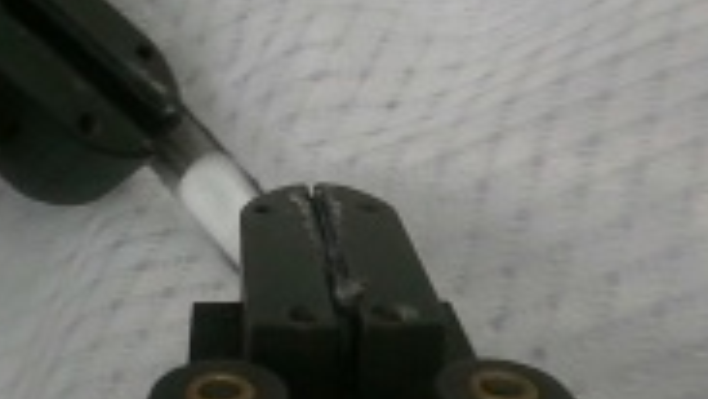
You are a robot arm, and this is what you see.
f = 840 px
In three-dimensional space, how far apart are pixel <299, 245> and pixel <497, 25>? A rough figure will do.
0.07 m.
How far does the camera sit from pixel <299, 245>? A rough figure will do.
0.09 m.
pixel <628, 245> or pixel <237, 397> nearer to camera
Pixel <237, 397>.
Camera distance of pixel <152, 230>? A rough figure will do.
0.13 m.
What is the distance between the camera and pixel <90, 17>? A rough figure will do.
0.12 m.
